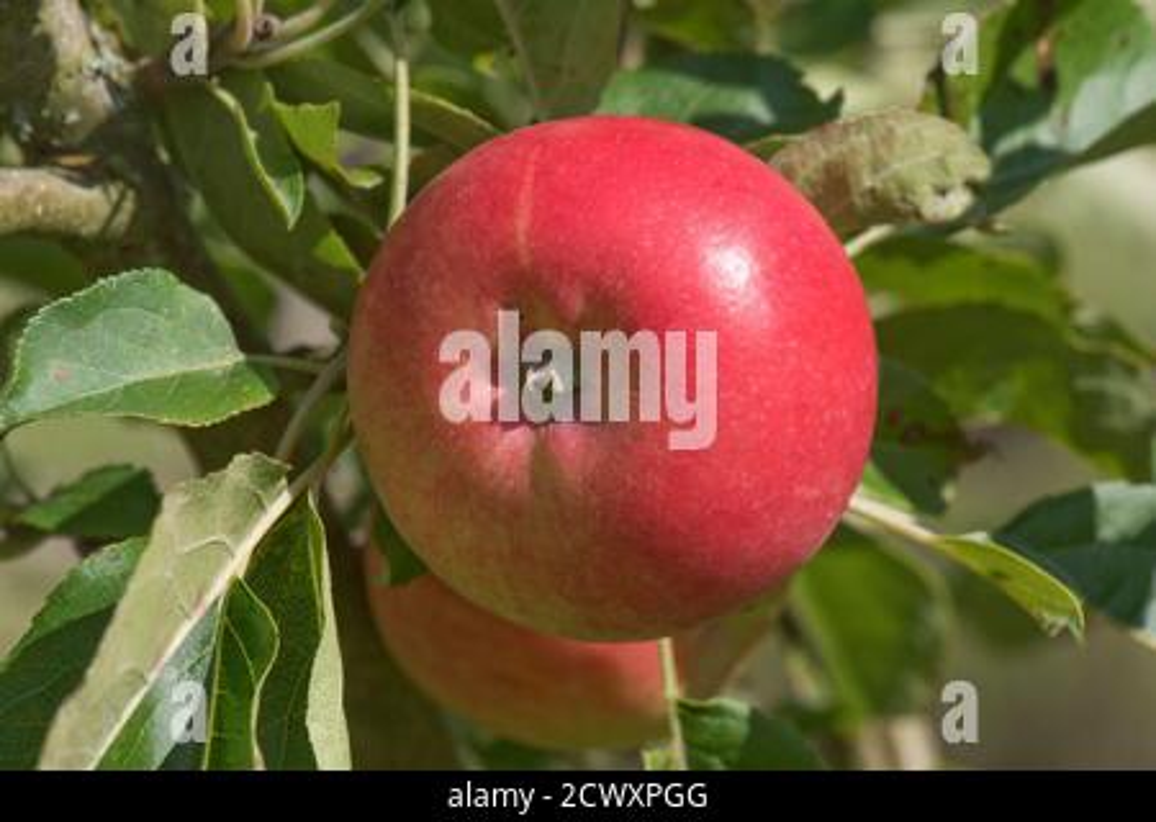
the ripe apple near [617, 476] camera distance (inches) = 17.4
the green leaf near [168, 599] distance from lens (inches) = 17.7
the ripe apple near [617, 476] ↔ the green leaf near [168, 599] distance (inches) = 2.6
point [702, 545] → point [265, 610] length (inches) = 2.5
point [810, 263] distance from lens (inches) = 17.8
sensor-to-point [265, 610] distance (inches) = 17.9
